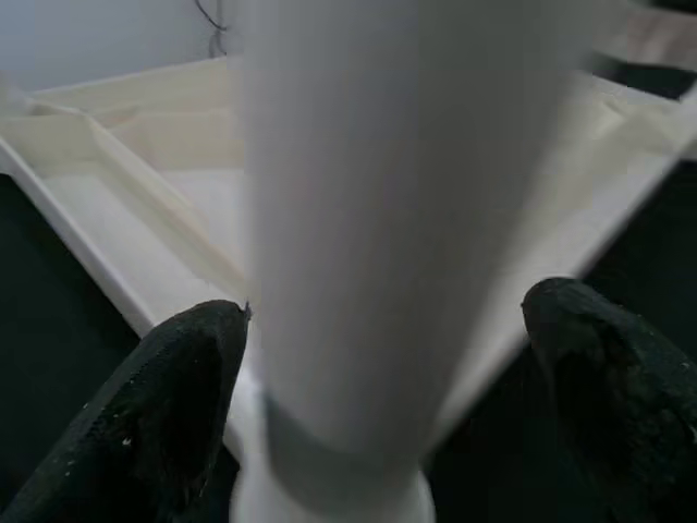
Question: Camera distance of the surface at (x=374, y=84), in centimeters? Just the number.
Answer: 6.0

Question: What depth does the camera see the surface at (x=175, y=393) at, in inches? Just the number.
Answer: 2.7

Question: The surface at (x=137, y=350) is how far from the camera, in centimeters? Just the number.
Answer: 7.4

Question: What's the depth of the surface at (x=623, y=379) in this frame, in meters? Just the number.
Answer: 0.066

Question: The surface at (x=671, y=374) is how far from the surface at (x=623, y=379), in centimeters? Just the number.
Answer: 0.6

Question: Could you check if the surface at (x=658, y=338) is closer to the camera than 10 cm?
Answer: yes

